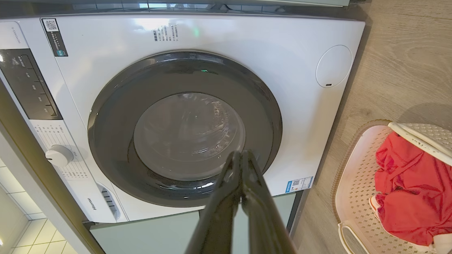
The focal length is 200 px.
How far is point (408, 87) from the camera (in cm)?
44.2
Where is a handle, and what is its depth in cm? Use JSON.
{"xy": [340, 226], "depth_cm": 47.2}
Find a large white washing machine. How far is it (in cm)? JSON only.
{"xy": [149, 92], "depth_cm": 43.2}
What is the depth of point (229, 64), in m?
0.429
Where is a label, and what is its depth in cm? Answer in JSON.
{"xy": [300, 184], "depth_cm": 77.4}
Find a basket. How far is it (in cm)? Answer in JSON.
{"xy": [392, 253], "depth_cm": 40.8}
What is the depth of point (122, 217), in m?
0.638
